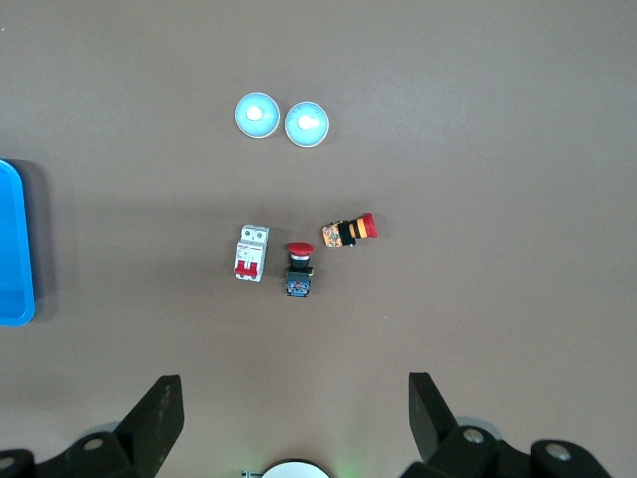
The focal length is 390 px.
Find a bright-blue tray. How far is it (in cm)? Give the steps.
Position in the image: (16, 281)
Endpoints: (17, 172), (17, 325)
Size in the image = 325 - 172 = 153 px
Real size ~ 24.3 cm
Depth = focal length * real size / size in the image = 390 * 24.3 / 153 = 61.9 cm
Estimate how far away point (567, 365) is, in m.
0.633
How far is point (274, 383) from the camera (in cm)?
65.6
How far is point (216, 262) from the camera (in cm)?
60.9
